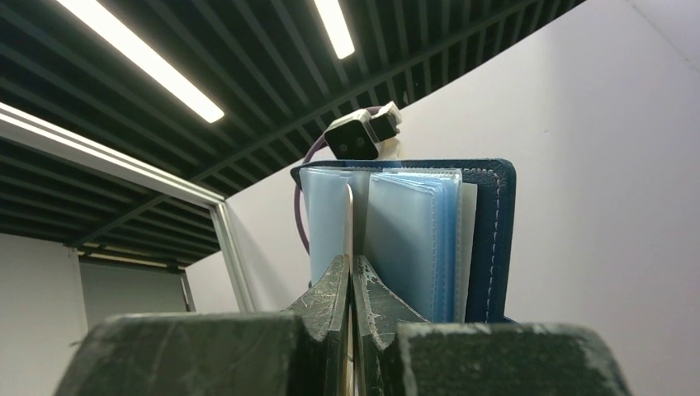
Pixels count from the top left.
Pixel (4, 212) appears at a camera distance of 2.499 m.
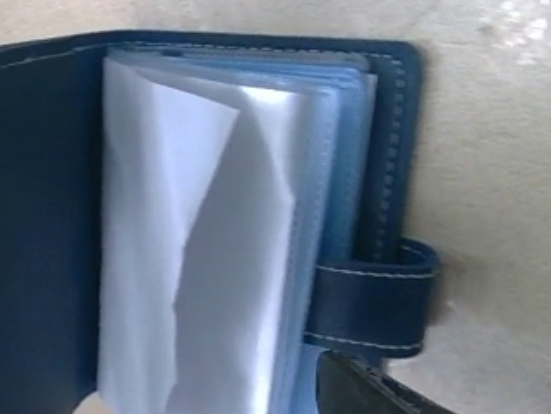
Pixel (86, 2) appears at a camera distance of 0.197 m.
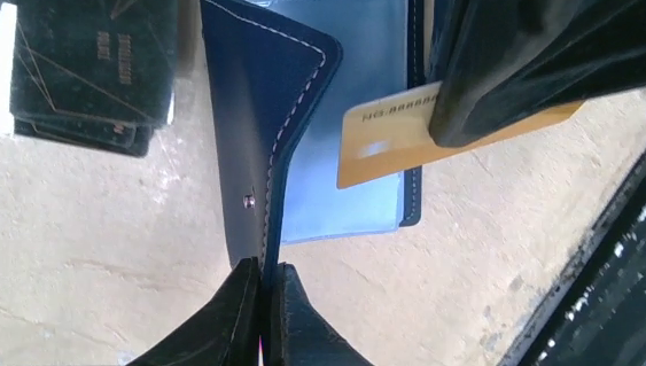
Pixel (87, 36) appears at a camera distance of 0.142 m.
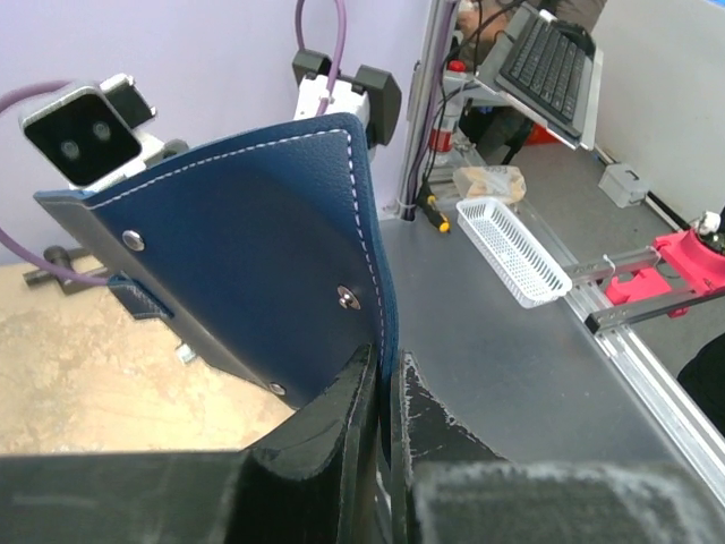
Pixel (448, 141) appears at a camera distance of 1.085 m.
